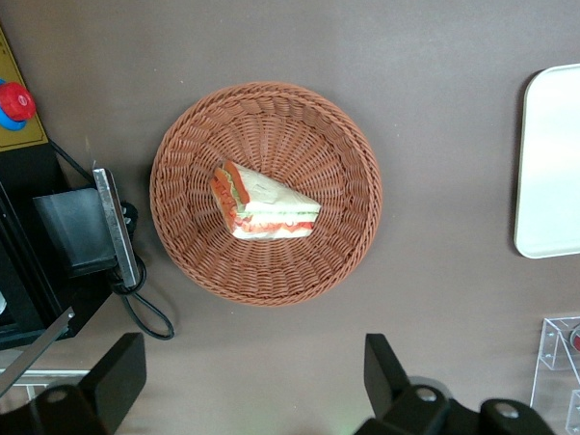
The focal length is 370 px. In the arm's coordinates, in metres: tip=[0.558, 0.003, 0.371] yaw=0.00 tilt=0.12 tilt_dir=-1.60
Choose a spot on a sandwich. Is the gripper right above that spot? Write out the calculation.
Sandwich: at (264, 204)
Where the gripper would land: (274, 194)
Error right in the picture: about -0.011 m
Error up in the picture: about -0.004 m
Picture right, in the arm's axes = (cos(yaw), sin(yaw)) = (cos(0.00), sin(0.00)) = (1.000, 0.000)
Picture up, in the arm's axes = (-sin(yaw), cos(yaw)) = (0.000, 1.000)
Move = error right * picture right + error up * picture up = -0.011 * (1.000, 0.000) + (-0.004) * (0.000, 1.000) = (-0.011, -0.004) m
Target = tip + move = (0.558, 0.003) + (-0.011, -0.004) = (0.547, -0.001) m
Length of the move = sqrt((-0.011)^2 + (-0.004)^2) = 0.012 m
Lined up (within 0.02 m)? 0.012 < 0.02, so yes
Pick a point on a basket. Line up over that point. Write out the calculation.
Basket: at (345, 225)
Where the gripper would land: (274, 194)
Error right in the picture: about 0.095 m
Error up in the picture: about -0.060 m
Picture right, in the arm's axes = (cos(yaw), sin(yaw)) = (cos(0.00), sin(0.00)) = (1.000, 0.000)
Picture up, in the arm's axes = (-sin(yaw), cos(yaw)) = (0.000, 1.000)
Move = error right * picture right + error up * picture up = 0.095 * (1.000, 0.000) + (-0.060) * (0.000, 1.000) = (0.095, -0.060) m
Target = tip + move = (0.558, 0.003) + (0.095, -0.060) = (0.653, -0.057) m
Length of the move = sqrt(0.095^2 + (-0.060)^2) = 0.112 m
Lined up before moving (within 0.02 m)? 0.112 >= 0.02, so no
